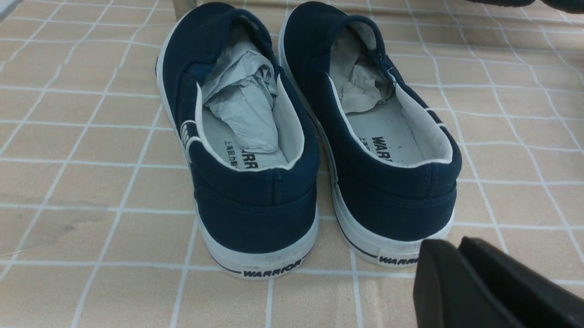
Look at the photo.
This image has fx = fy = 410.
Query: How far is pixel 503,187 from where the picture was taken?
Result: 29.1 centimeters.
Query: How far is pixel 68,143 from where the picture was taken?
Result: 29.8 centimeters.
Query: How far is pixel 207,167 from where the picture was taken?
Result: 19.4 centimeters.
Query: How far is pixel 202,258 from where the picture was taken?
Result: 23.8 centimeters.
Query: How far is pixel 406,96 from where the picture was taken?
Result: 25.9 centimeters.
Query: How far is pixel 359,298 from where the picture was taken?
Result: 22.6 centimeters.
